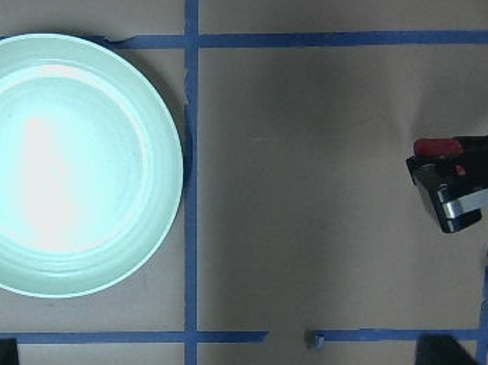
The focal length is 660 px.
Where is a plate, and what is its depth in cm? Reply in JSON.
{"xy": [49, 155], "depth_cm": 49.4}
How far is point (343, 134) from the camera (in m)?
0.494
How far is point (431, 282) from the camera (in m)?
0.522
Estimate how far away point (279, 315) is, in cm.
52.9
